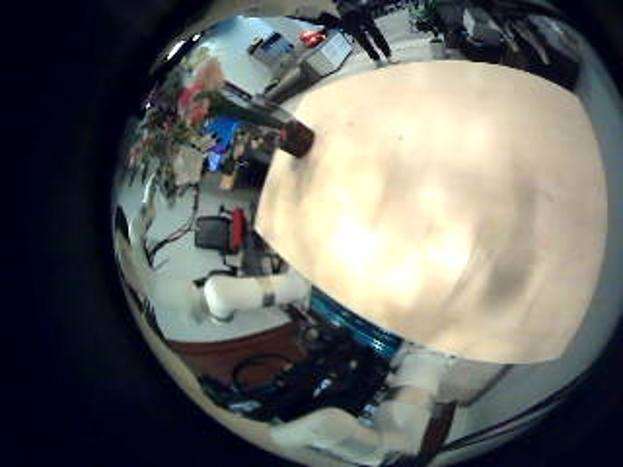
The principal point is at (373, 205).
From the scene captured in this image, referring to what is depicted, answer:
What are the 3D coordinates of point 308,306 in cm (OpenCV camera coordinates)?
(-22.3, 34.5, 41.0)

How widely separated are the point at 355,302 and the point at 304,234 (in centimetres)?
24.0

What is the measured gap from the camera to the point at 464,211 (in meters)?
0.238

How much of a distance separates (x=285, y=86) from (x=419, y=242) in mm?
3593

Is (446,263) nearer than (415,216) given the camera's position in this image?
Yes

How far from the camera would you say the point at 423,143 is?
0.971 feet

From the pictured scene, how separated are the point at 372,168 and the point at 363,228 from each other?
0.143 metres

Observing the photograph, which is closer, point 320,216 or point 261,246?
point 320,216

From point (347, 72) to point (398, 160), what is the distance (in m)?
2.404

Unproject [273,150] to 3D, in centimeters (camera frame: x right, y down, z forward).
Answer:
(-163.9, -89.8, 200.1)

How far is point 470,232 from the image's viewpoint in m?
0.227

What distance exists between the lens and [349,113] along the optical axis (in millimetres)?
422

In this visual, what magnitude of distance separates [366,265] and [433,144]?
11.67 inches

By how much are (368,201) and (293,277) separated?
373mm

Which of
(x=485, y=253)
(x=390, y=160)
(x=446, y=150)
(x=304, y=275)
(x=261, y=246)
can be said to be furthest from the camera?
(x=261, y=246)

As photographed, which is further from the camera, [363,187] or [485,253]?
[363,187]

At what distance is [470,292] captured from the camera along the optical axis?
205mm

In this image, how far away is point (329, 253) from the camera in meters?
0.352

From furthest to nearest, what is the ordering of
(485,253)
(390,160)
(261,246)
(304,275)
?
1. (261,246)
2. (304,275)
3. (390,160)
4. (485,253)

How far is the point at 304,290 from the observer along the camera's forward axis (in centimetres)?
41.8

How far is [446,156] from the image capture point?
26.9 cm

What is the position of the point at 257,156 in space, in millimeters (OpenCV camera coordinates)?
(-1027, -435, 1037)

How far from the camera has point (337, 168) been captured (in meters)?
0.394
